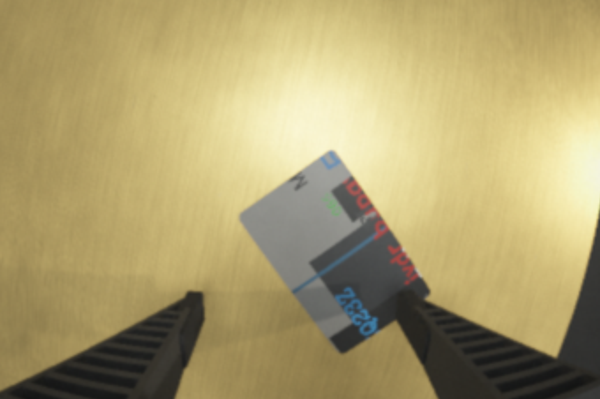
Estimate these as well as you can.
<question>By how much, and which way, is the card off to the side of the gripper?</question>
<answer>1.6 cm right</answer>
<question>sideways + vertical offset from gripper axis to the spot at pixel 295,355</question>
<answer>0.1 cm left, 3.5 cm down</answer>
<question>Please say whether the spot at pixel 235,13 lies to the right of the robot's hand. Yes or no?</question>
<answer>No</answer>
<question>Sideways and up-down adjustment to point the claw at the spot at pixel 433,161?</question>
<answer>6.2 cm right, 5.9 cm up</answer>
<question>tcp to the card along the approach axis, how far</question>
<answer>2.0 cm</answer>
